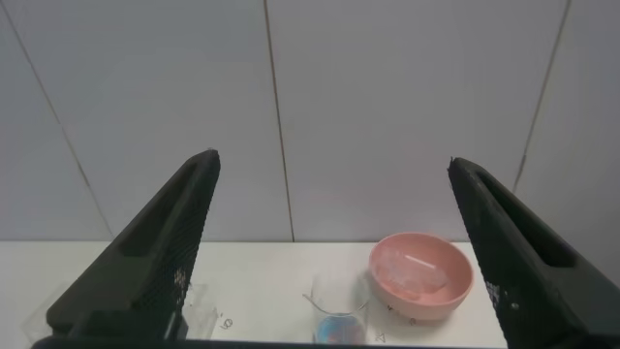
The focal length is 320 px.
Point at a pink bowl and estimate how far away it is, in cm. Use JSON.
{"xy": [431, 305], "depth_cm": 40.5}
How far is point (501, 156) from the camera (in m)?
0.517
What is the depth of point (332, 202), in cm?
59.4
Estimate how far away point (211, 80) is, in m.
0.494
